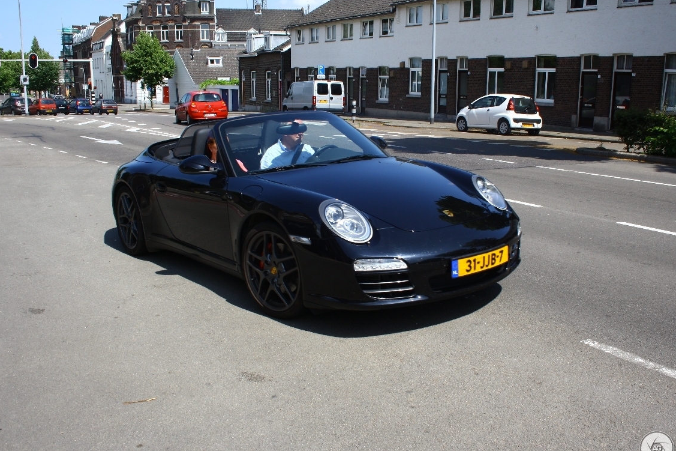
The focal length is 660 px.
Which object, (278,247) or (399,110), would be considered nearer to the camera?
(278,247)

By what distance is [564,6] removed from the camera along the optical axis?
28.6 meters

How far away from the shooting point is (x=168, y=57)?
66.8m

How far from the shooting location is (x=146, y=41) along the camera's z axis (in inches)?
2584

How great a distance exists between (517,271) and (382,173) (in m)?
1.57

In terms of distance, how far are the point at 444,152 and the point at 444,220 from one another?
43.2 feet

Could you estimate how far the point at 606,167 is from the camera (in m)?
14.3

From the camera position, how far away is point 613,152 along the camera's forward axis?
17.5 m

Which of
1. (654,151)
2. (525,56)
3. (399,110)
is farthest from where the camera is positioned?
(399,110)

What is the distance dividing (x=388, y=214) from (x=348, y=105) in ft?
135

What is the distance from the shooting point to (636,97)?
25.9 meters

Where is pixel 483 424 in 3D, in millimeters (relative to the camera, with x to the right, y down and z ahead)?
(696, 948, 3186)

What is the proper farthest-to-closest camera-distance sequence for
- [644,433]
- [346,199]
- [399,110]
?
[399,110] > [346,199] > [644,433]

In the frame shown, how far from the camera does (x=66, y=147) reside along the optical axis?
70.8 feet

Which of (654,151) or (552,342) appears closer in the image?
(552,342)

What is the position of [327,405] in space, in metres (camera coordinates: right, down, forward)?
(-0.05, 0.93, 3.45)

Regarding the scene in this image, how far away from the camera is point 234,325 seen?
15.4ft

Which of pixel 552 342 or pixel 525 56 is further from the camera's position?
pixel 525 56

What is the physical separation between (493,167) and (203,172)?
953 centimetres

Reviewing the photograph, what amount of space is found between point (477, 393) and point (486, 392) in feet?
0.18

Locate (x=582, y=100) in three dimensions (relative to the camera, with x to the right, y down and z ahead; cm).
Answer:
(1044, -533, 2824)

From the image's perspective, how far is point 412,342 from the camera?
425 centimetres

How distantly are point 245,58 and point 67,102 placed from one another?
16152 millimetres
